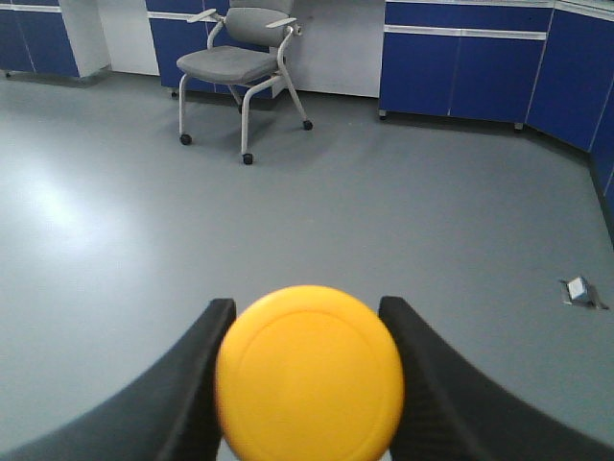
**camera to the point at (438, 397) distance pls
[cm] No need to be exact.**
Approximately 8 cm.

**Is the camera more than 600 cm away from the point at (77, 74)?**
No.

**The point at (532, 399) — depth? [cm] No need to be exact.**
The depth is 127 cm.

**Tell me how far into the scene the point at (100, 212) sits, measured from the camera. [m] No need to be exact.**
2.05 m, roughly.

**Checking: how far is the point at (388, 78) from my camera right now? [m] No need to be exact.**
The depth is 2.68 m.

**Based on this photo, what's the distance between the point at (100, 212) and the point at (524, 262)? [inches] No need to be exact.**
approx 68 in

